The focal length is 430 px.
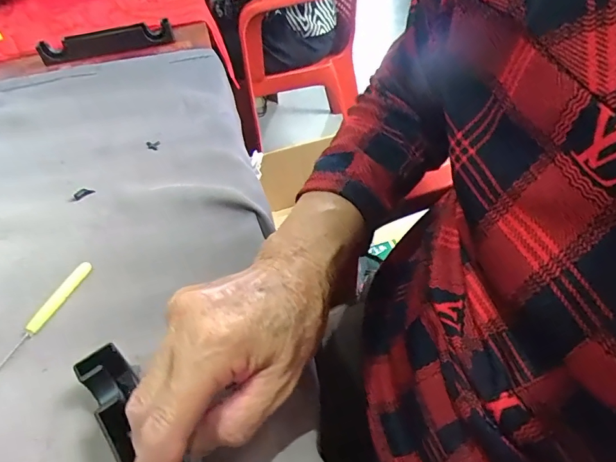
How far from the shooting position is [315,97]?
1506mm

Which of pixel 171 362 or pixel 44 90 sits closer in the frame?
pixel 171 362

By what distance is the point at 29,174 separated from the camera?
445mm

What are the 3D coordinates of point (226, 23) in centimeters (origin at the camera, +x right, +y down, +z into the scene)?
(-17.8, -45.1, 92.6)

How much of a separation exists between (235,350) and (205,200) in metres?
0.206

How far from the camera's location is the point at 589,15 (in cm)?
15.0

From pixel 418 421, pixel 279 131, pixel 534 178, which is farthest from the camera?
pixel 279 131

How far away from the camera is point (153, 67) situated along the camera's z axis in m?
0.608

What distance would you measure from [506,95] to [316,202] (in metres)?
0.130

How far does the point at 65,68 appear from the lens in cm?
62.7

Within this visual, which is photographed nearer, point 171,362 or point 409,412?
point 171,362

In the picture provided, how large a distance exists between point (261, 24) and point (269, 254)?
794 mm

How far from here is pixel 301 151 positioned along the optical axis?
1.068 meters

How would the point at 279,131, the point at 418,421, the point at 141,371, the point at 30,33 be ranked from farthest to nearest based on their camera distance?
the point at 279,131, the point at 30,33, the point at 418,421, the point at 141,371

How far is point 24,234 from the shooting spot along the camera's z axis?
0.380 m

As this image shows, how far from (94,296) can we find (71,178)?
0.559 ft

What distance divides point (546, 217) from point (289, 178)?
96.4cm

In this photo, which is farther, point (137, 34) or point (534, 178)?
point (137, 34)

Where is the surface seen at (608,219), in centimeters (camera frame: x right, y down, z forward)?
(11.0, -0.4, 15.6)

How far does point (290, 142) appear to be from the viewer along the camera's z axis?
1651 mm

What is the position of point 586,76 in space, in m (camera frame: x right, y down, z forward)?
(0.100, -0.056, 0.153)

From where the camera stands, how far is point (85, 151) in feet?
1.525

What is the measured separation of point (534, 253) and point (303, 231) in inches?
5.18
